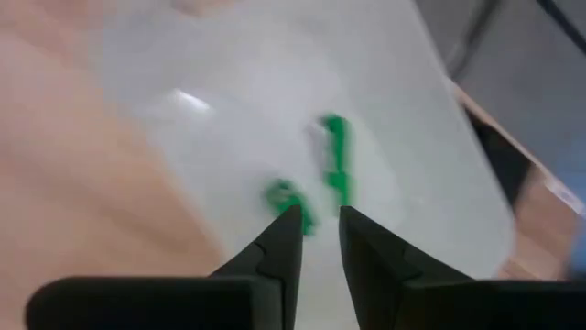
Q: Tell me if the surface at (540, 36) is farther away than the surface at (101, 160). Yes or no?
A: Yes
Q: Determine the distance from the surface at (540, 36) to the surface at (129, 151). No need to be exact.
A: A straight line from the surface at (540, 36) to the surface at (129, 151) would be 199 centimeters long.
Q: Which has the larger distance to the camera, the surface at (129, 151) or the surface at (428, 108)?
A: Between the surface at (129, 151) and the surface at (428, 108), the greater distance from the camera belongs to the surface at (428, 108).
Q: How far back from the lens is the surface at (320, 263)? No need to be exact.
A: Relative to the camera, the surface at (320, 263) sits at a depth of 22 centimeters.
